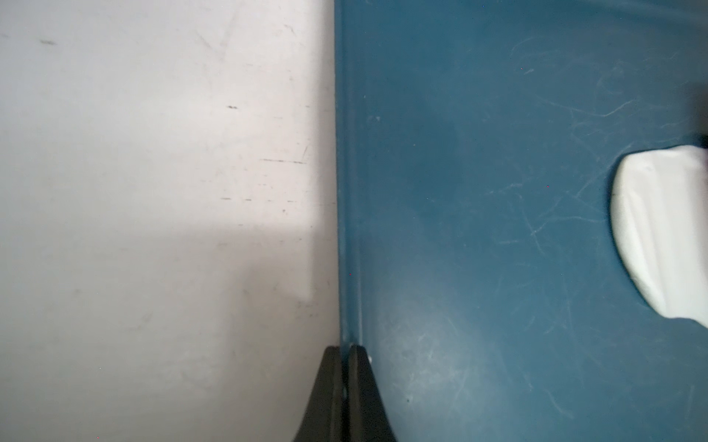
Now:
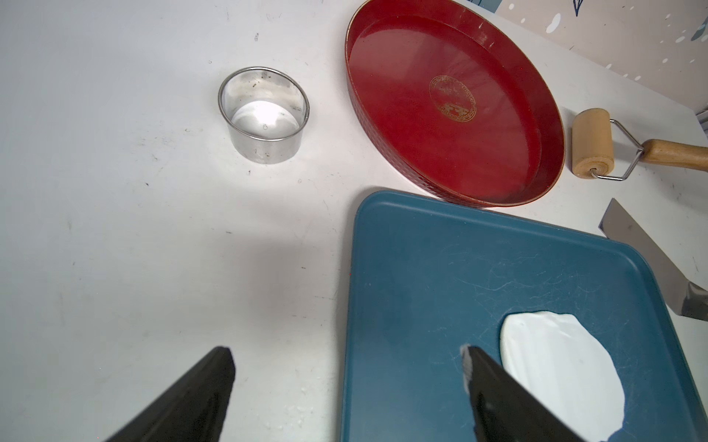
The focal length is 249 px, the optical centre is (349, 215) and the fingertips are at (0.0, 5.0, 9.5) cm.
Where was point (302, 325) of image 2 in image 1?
[248, 212]
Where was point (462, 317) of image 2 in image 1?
[550, 165]
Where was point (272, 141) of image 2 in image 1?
out of view
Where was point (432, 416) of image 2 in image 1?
[500, 324]
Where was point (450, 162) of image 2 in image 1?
out of view
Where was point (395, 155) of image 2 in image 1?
out of view
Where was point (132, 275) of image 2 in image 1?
out of view
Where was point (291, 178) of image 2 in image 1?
out of view
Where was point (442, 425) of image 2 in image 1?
[516, 334]
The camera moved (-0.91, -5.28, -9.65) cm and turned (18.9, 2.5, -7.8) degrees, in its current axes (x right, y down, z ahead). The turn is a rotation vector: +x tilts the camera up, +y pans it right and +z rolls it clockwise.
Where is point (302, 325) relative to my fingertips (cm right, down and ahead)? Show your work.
Same point in image 1: (248, 212)
Lens distortion: small
Without the rotation = (248, 212) rotated by (-18.9, -2.5, 7.8) degrees = (226, 282)
Disparity in x = 226 - 302 = -76 px
Pixels from centre = 226 - 349 = -123 px
Depth = (focal length * move right - pixels from centre * move ahead) / disparity = (249 * (-0.91) - (-123) * (-9.65)) / (-76) = (-226.59 - 1186.95) / (-76) = -1413.54 / (-76) = 18.6 cm
Right of the camera ~ -3.5 cm
Down from the camera ~ 7.8 cm
From the fingertips = (right, down, depth) - fingertips = (-3.5, 7.8, 18.6) - (0.0, 5.0, 9.5) = (-3.5, 2.8, 9.1) cm
Is that point where the fingertips would close? no
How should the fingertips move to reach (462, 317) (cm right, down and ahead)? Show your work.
Same point in image 1: (550, 165)
Lens distortion: small
Without the rotation = (550, 165) rotated by (-18.9, -2.5, 7.8) degrees = (533, 274)
Disparity in x = 533 - 462 = 71 px
Pixels from centre = 533 - 349 = 184 px
Depth = (focal length * move right - pixels from centre * move ahead) / disparity = (249 * (-0.91) - 184 * (-9.65)) / 71 = (-226.59 - (-1775.6)) / 71 = 1549.01 / 71 = 21.8 cm
Right of the camera ~ 10.0 cm
Down from the camera ~ 8.4 cm
From the fingertips = (right, down, depth) - fingertips = (10.0, 8.4, 21.8) - (0.0, 5.0, 9.5) = (10.0, 3.4, 12.3) cm
Is that point where the fingertips would close? no
